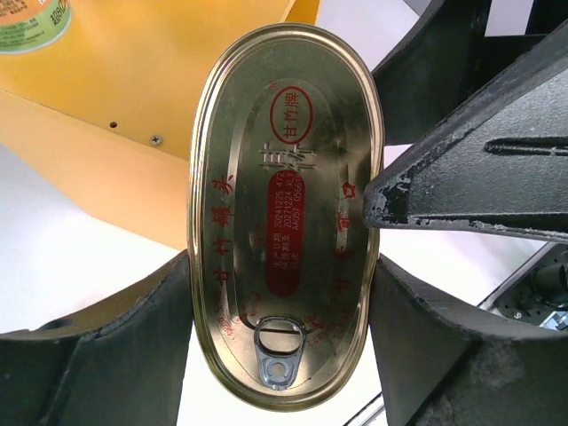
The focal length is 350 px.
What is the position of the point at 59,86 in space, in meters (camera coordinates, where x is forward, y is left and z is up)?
(0.243, 0.161, 0.090)

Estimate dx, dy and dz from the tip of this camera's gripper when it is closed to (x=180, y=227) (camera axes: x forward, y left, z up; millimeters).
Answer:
(270, 126, 2)

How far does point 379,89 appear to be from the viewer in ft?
0.55

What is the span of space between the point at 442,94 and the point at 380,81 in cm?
3.3

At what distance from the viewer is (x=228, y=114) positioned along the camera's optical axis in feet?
0.40

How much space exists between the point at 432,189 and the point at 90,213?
56.5 cm

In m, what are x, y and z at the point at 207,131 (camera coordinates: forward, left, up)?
(0.122, 0.028, 0.029)

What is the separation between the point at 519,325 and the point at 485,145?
0.04 metres

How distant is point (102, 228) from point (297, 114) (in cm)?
53.5

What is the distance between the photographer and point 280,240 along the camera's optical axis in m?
0.13

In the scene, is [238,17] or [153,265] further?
[153,265]

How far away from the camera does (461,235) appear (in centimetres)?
62.5

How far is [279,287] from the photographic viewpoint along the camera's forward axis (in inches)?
5.20

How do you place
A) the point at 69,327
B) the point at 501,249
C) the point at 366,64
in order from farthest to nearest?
the point at 366,64
the point at 501,249
the point at 69,327

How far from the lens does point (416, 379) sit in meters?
0.08

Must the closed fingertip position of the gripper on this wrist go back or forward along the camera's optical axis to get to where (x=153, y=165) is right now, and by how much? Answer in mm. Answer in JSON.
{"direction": "forward", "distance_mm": 118}

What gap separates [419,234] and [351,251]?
0.53m

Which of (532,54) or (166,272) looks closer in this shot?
(532,54)

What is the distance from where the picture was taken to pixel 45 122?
26.2 cm

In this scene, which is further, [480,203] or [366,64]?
[366,64]

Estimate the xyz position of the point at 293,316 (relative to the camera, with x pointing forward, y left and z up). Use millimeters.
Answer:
(134, -3, -40)

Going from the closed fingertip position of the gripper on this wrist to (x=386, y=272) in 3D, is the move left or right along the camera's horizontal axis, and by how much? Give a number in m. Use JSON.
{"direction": "right", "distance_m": 0.034}

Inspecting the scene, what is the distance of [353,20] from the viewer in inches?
30.89

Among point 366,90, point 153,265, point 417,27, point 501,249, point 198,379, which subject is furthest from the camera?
point 501,249

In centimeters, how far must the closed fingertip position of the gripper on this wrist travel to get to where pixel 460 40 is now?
13.0

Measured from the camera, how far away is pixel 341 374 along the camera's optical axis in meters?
0.13

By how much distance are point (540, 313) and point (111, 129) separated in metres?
0.68
